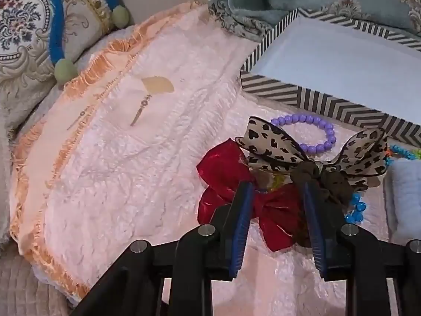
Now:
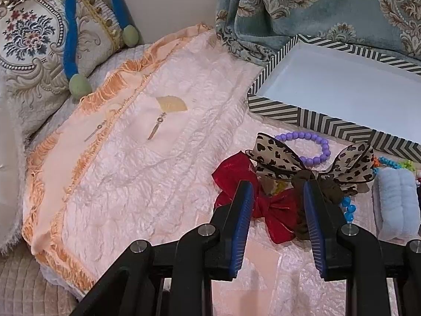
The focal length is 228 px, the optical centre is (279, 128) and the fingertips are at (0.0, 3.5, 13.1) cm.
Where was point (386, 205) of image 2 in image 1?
[402, 203]
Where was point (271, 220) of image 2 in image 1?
[266, 221]
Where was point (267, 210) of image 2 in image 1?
[261, 209]
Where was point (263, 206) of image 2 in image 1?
[256, 205]
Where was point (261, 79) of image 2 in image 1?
[256, 55]
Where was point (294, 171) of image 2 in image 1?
[294, 163]
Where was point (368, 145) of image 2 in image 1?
[382, 133]
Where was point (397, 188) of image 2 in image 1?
[413, 184]
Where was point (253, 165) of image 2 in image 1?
[245, 156]
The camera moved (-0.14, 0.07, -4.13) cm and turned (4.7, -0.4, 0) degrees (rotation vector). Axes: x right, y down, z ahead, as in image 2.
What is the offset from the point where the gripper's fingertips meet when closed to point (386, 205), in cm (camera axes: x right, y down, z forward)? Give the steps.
Same point in image 1: (402, 203)
Lens distortion: too large to triangulate
Depth ≈ 20.5 cm
Right of the camera ≈ 10.9 cm
Down from the camera ≈ 7.8 cm
From the fingertips = (right, down, depth) - fingertips = (10.9, 7.8, 20.5) - (0.0, 3.5, 13.1) = (10.9, 4.3, 7.4) cm
Between the fingers? no
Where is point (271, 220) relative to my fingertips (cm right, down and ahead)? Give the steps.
Same point in image 1: (266, 221)
Lens distortion: small
Without the rotation = (266, 221) rotated by (-4.7, 0.4, 0) degrees = (267, 244)
Parallax in y = 244 - 220 = 24 px
Pixels from centre = 244 - 128 = 116 px
Depth = (focal length × move down - pixels from centre × move ahead) / parallax = (228 × 0.07 - 116 × (-4.13)) / 24 = (15.96 - (-479.08)) / 24 = 495.04 / 24 = 20.6 cm
Right of the camera ≈ -0.8 cm
Down from the camera ≈ 8.9 cm
From the fingertips = (right, down, depth) - fingertips = (-0.8, 8.9, 20.6) - (0.0, 3.5, 13.1) = (-0.8, 5.4, 7.5) cm
Between the fingers? no
